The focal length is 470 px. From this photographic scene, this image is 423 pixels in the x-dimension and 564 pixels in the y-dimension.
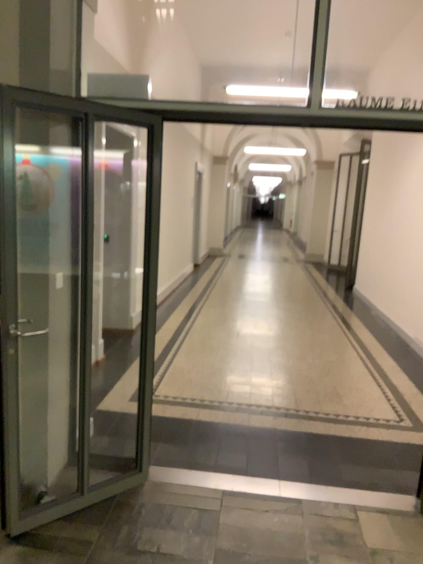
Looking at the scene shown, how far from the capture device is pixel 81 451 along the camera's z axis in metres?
2.51

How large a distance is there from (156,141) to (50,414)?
5.32 ft

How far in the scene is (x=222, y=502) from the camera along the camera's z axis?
2654 millimetres

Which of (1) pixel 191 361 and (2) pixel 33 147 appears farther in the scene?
(1) pixel 191 361

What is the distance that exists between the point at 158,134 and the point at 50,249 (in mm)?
829

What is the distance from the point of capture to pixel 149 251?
2.63m

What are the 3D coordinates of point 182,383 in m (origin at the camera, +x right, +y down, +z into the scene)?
(-0.25, 0.97, 4.28)

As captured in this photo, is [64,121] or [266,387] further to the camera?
[266,387]

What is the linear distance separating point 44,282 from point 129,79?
129 centimetres

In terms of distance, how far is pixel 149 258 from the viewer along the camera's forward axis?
2643 millimetres

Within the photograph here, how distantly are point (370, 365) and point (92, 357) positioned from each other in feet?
11.0

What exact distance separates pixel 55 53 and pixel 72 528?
2.44 metres

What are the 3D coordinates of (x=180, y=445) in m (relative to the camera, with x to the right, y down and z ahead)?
(-0.20, 1.15, 3.23)

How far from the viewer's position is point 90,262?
2344 mm

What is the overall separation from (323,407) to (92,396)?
1901 millimetres

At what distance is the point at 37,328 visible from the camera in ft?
8.18

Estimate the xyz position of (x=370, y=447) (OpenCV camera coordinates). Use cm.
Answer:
(113, 121, 334)

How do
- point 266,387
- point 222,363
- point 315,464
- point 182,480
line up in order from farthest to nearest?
1. point 222,363
2. point 266,387
3. point 315,464
4. point 182,480

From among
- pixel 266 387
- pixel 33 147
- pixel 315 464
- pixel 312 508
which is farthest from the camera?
pixel 266 387

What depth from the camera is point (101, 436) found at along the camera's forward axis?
3201mm

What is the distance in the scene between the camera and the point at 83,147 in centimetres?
228

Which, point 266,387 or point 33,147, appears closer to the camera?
point 33,147

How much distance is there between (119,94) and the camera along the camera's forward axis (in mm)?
2652
